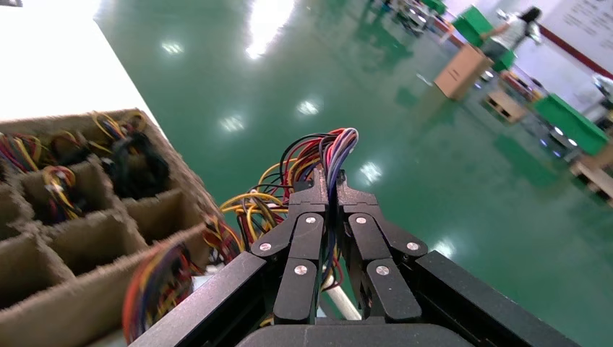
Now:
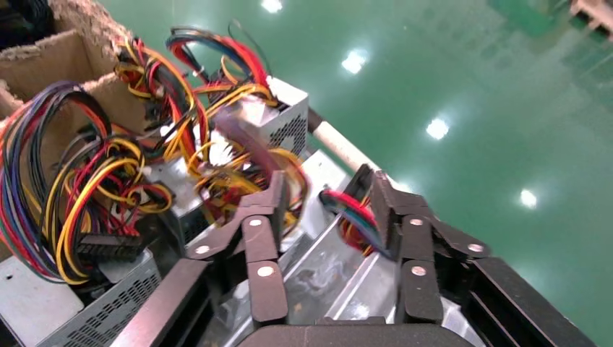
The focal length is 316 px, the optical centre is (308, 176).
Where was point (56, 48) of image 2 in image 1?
[167, 200]
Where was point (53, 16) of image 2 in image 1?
[169, 176]
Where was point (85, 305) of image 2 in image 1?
out of view
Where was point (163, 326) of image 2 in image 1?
on the gripper
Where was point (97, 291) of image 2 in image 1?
out of view
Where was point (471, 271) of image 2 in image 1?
on the gripper
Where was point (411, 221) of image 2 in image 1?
on the gripper
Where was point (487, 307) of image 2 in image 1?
on the gripper
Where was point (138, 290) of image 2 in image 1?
out of view
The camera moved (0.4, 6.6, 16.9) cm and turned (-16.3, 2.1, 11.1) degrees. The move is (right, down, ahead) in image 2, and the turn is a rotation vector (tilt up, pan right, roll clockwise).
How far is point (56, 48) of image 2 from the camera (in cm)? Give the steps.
In image 1: (167, 200)
Lens distortion: small
Corrected for the turn = (167, 200) rotated by (16.3, -2.1, -11.1) degrees = (151, 138)
Shift in x = 151 − 56 = 95 px
Pixels from centre = 151 − 308 = -157 px
Depth = (focal length × move right − pixels from centre × move ahead) ÷ shift = (316 × 0.4 − (-157) × 16.9) ÷ 95 = (126.4 − (-2653.3)) ÷ 95 = 2779.7 ÷ 95 = 29.3 cm
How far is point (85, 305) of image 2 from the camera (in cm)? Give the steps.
In image 1: out of view, so can't triangulate
Estimated depth ≈ 21.3 cm
